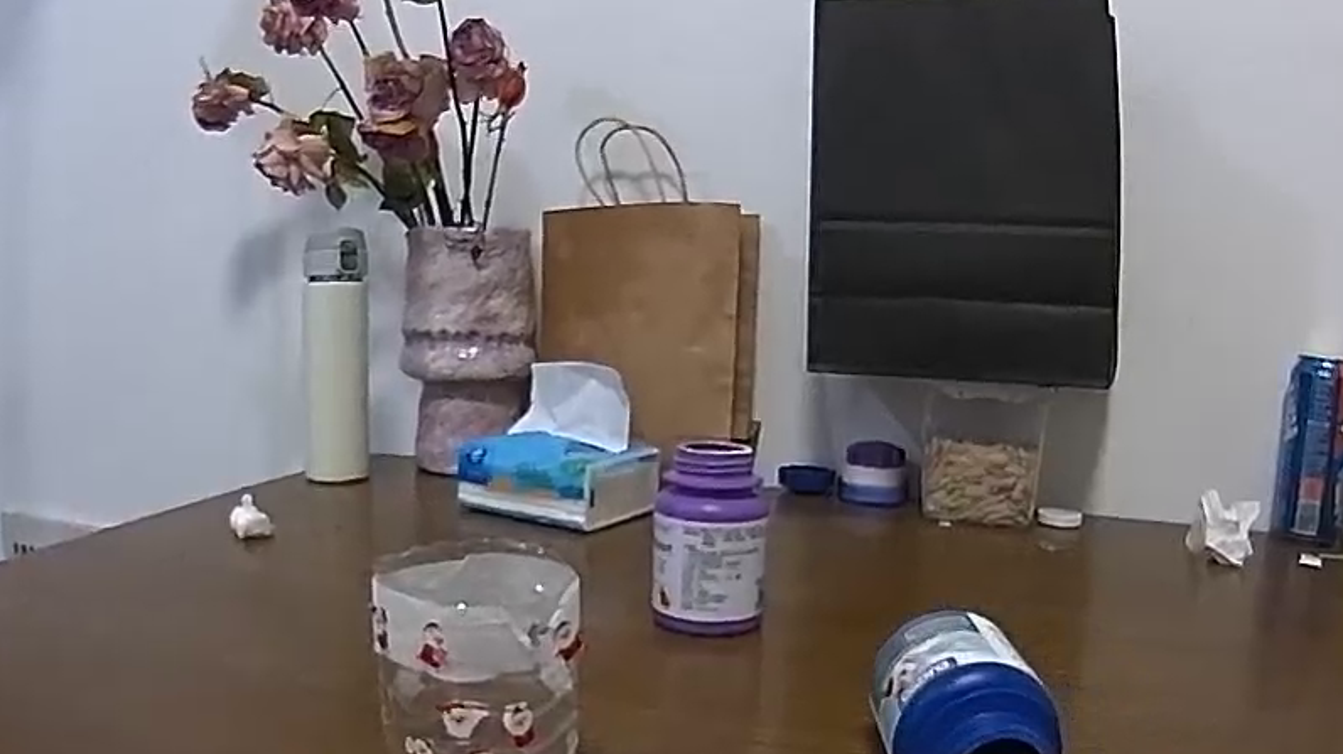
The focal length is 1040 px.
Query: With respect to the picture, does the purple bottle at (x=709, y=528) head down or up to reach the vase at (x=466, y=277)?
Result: up
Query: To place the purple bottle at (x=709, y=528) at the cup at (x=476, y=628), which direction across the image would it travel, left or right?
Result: left
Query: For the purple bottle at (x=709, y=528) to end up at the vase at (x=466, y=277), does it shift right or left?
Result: left
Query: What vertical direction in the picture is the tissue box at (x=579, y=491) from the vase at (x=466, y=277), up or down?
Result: down
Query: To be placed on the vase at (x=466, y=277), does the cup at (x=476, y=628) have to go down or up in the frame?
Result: up
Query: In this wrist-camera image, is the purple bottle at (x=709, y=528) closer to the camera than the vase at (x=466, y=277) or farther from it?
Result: closer
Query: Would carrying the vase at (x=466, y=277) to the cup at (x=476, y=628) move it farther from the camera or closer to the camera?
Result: closer
